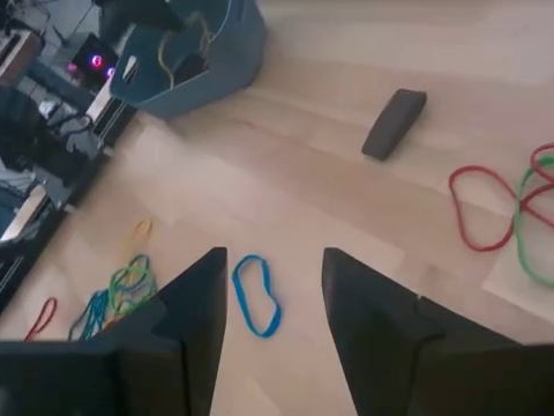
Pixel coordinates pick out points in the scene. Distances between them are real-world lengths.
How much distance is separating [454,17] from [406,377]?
1.137 feet

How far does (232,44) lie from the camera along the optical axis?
394mm

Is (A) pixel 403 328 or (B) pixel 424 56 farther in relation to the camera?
(B) pixel 424 56

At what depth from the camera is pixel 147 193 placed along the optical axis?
1.535 feet

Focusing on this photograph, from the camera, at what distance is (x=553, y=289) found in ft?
0.707

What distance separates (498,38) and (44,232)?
2.002ft

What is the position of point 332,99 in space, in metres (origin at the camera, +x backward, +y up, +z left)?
(-0.363, 0.103, -0.052)

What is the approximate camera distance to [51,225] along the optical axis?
0.556m

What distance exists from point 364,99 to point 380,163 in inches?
2.78

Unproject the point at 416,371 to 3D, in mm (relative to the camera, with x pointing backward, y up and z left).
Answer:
(-64, -27, -23)

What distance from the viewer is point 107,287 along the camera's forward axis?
0.430 metres

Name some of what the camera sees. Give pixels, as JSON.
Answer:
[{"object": "blue band", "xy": [255, 294]}]

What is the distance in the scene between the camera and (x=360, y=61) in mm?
365

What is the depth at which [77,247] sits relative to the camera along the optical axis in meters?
0.504

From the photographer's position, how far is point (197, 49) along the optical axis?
54.2 cm

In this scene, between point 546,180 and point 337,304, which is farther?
point 546,180

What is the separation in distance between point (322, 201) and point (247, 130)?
0.467 feet

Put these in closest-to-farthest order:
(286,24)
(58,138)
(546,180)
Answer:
(546,180), (286,24), (58,138)
